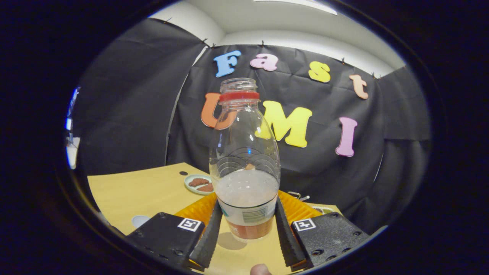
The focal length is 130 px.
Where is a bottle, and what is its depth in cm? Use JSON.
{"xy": [243, 150], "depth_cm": 9.2}
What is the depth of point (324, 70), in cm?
74.1
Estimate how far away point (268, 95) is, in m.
0.849
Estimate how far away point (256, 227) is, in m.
0.104
